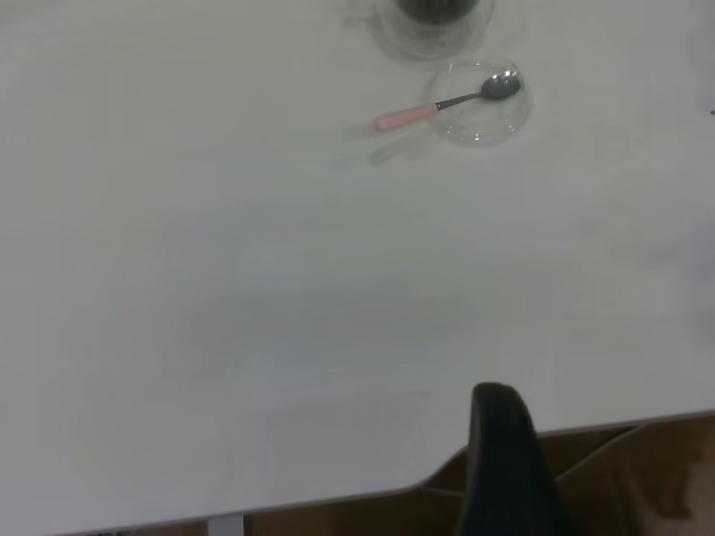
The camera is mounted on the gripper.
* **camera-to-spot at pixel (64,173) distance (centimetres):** 56.2
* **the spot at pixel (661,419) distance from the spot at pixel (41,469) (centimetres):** 41.8
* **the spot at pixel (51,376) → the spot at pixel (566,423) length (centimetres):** 36.0
